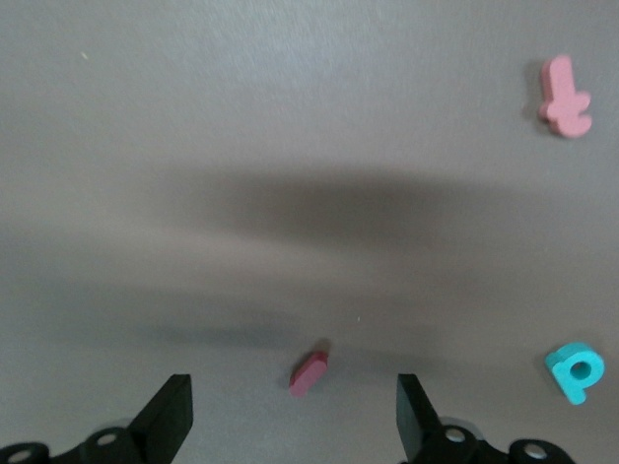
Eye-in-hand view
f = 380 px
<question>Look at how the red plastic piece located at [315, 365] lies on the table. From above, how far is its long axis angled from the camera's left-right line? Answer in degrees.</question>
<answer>54</answer>
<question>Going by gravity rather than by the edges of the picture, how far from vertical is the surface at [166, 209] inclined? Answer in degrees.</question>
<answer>90</answer>
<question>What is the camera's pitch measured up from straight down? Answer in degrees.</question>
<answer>18</answer>
